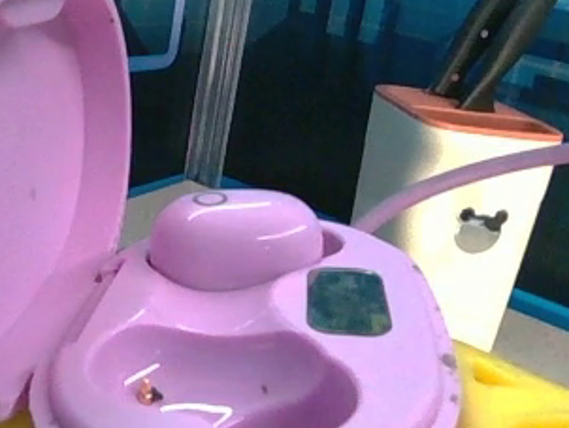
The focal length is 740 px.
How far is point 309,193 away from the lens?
94.7 centimetres

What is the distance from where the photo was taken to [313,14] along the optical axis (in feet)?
2.879

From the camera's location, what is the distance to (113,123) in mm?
96

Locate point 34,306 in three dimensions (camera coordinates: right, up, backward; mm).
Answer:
(-28, -10, -82)

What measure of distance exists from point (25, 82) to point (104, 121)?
1.9 centimetres

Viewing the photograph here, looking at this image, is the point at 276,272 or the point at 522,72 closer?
the point at 276,272

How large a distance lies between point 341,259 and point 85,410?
0.121ft

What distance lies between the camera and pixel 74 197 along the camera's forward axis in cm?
9.5

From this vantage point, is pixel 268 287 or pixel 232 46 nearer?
pixel 268 287

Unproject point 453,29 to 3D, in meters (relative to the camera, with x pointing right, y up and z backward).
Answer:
(0.185, 0.203, -0.800)

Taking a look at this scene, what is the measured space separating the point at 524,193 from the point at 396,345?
563 mm

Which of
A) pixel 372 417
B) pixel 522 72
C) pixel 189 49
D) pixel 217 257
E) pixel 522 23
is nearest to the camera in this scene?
pixel 372 417

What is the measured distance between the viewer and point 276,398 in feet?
0.237

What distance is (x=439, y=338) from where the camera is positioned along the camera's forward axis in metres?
0.077

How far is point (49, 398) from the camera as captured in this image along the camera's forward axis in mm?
67

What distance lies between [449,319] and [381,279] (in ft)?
1.885

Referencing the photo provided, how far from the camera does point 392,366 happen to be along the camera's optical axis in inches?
2.75

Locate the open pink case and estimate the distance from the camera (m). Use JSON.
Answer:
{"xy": [260, 421], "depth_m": 0.071}
